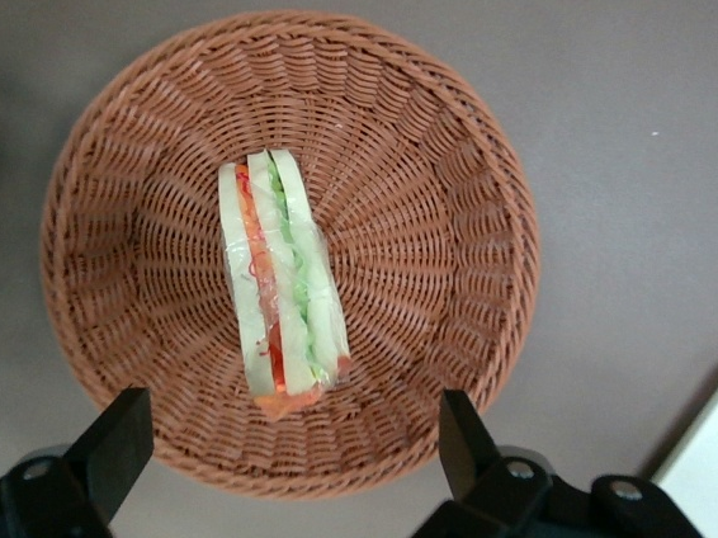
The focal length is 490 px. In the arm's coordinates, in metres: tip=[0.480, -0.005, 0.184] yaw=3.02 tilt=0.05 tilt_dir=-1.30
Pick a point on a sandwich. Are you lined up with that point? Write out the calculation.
Sandwich: at (282, 287)
Spot straight below the gripper: (311, 334)
Gap right in the image ≈ -0.014 m
Gap up in the image ≈ 0.019 m
Image right, in the arm's axes = (cos(yaw), sin(yaw)) = (cos(3.02), sin(3.02)) = (-0.993, 0.121)
Image up, in the arm's axes = (-sin(yaw), cos(yaw)) = (-0.121, -0.993)
Move = gap right × image right + gap up × image up = -0.014 × (-0.993, 0.121) + 0.019 × (-0.121, -0.993) = (0.012, -0.021) m
New position = tip + move = (0.480, -0.005) + (0.012, -0.021) = (0.492, -0.026) m
Length of the move = √(0.012² + (-0.021)²) = 0.024 m
Lined up (within 0.02 m)? 0.024 ≥ 0.02, so no
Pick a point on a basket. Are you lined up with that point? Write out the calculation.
Basket: at (434, 182)
Spot straight below the gripper: (311, 334)
Gap right in the image ≈ 0.075 m
Gap up in the image ≈ 0.069 m
Image right, in the arm's axes = (cos(yaw), sin(yaw)) = (cos(3.02), sin(3.02)) = (-0.993, 0.121)
Image up, in the arm's axes = (-sin(yaw), cos(yaw)) = (-0.121, -0.993)
Move = gap right × image right + gap up × image up = 0.075 × (-0.993, 0.121) + 0.069 × (-0.121, -0.993) = (-0.083, -0.059) m
New position = tip + move = (0.480, -0.005) + (-0.083, -0.059) = (0.397, -0.064) m
Length of the move = √((-0.083)² + (-0.059)²) = 0.102 m
Lined up (within 0.02 m)? 0.102 ≥ 0.02, so no
